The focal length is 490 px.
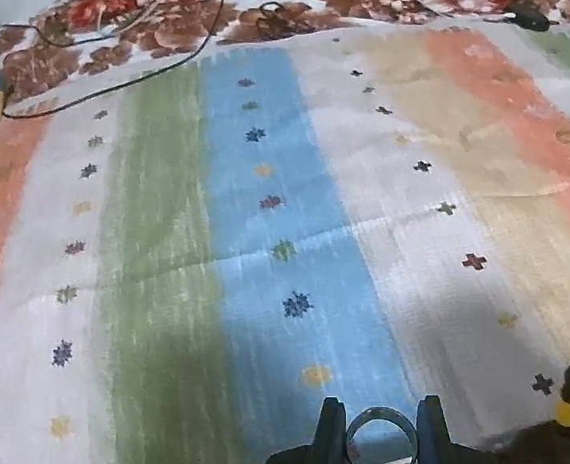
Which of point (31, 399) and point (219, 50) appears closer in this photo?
point (31, 399)

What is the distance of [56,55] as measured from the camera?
2.463 ft

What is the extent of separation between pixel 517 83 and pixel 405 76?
0.15m

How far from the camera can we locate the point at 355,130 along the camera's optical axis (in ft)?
1.65

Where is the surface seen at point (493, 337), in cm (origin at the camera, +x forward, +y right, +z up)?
(31.2, 14.4, -7.2)

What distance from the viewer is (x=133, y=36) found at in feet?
2.48

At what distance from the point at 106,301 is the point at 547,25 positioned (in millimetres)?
792

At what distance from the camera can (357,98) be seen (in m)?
0.56

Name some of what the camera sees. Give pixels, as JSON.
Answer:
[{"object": "silver ring", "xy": [381, 438]}]

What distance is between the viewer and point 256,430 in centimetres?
28.8

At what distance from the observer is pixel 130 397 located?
31.2 cm

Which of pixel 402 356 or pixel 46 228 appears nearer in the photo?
pixel 402 356

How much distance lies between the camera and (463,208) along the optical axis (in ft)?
1.32

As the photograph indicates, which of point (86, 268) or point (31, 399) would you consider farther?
point (86, 268)

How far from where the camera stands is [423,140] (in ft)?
1.57

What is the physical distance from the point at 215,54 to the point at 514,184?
463mm

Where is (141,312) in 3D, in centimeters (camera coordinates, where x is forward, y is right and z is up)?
(36.6, -11.3, -5.9)

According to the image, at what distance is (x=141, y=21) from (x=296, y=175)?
53.4 centimetres
